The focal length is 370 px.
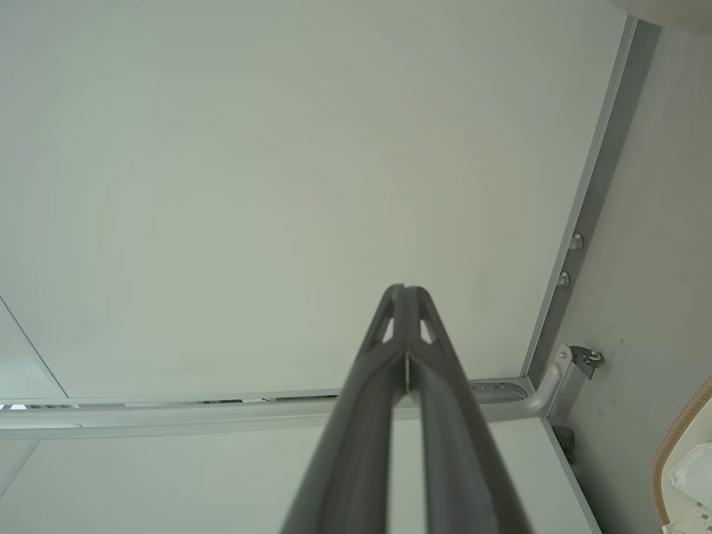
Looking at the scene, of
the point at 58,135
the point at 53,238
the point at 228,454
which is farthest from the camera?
the point at 228,454

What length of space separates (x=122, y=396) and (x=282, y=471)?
470 millimetres

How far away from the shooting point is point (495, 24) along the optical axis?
531mm

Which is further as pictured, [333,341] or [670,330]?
[333,341]

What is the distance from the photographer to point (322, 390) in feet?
3.124

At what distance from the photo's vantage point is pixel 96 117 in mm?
608

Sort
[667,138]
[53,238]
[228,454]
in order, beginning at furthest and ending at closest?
[228,454], [53,238], [667,138]

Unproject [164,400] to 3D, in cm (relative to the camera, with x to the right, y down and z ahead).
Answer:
(-47.0, 33.1, 94.0)

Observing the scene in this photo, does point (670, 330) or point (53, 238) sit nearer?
point (670, 330)

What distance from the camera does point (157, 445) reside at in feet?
2.636

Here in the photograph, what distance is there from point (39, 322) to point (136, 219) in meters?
0.353

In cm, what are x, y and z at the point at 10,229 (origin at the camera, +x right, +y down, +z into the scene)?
(-62.2, -6.8, 69.6)

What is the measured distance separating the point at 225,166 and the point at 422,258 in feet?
1.341

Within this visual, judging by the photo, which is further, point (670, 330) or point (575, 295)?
point (575, 295)

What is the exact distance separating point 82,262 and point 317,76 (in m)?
0.567

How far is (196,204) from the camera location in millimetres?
687

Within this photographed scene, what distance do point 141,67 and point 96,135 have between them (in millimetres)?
139

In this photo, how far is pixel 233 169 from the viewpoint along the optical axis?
0.657 m

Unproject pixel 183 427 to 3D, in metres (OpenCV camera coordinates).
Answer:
(-0.379, 0.356, 0.838)

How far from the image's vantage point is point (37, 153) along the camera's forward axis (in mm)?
633

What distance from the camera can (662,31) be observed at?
0.525 meters

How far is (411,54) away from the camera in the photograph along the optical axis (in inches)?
22.00

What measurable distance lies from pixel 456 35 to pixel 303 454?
82.7 centimetres
